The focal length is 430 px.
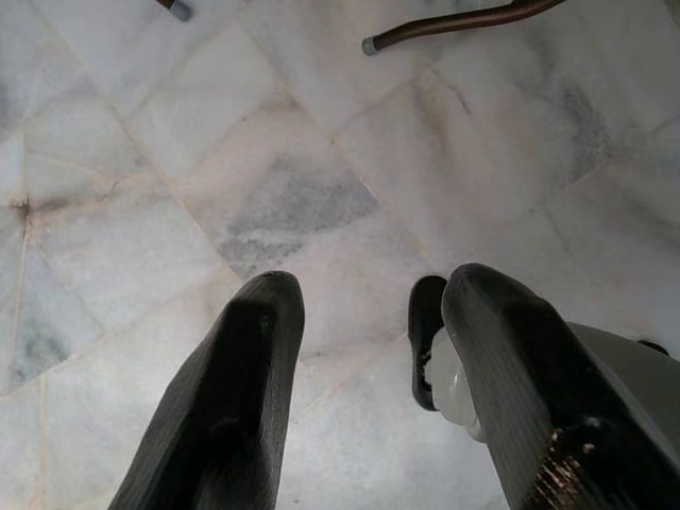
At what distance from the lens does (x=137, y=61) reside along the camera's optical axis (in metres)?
0.731

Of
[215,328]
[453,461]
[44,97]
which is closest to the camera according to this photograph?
[215,328]

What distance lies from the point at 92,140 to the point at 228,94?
246 millimetres

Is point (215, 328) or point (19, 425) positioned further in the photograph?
point (19, 425)

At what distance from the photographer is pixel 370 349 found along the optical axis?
666 millimetres

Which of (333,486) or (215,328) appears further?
(333,486)

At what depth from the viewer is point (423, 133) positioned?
687 millimetres

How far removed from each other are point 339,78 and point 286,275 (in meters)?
0.672

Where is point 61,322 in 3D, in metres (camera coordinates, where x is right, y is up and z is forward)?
(-0.469, -0.111, 0.709)

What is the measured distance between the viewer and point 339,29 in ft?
2.324

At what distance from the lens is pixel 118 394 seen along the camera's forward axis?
694 mm

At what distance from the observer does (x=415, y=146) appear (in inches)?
26.99

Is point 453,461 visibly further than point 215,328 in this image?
Yes

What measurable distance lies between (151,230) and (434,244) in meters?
0.458

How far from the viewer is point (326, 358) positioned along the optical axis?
67.0 cm

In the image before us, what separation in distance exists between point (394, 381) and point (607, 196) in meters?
0.435

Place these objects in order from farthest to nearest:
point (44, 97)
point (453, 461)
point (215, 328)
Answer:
point (44, 97) → point (453, 461) → point (215, 328)

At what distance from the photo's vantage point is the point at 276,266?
686mm

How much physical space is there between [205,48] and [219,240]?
32.8cm

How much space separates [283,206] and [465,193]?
0.948ft

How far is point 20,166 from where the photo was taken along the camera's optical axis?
73.4cm

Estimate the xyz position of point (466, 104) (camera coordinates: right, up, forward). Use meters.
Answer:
(0.195, 0.241, 0.687)

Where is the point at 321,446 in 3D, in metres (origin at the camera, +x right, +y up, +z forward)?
(-0.036, -0.294, 0.662)
